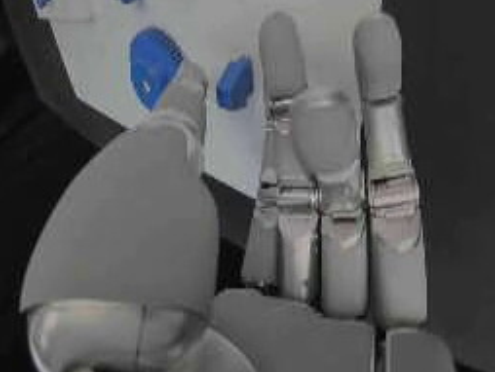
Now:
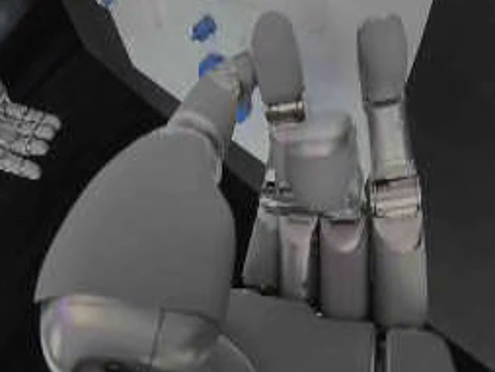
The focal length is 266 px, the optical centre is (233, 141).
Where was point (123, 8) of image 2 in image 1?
[60, 12]
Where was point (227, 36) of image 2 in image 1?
out of view
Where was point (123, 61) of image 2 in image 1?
[70, 98]
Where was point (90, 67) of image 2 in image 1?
[51, 129]
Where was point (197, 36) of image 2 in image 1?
out of view
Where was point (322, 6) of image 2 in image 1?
out of view
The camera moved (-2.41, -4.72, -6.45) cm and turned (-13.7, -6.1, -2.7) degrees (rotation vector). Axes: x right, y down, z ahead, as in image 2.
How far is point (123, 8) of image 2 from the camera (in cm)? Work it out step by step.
In image 1: (60, 12)
Lens distortion: too large to triangulate
Depth by eye ≈ 27.9 cm
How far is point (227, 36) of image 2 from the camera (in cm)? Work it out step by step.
In image 1: out of view, so can't triangulate
Depth by eye ≈ 20.5 cm
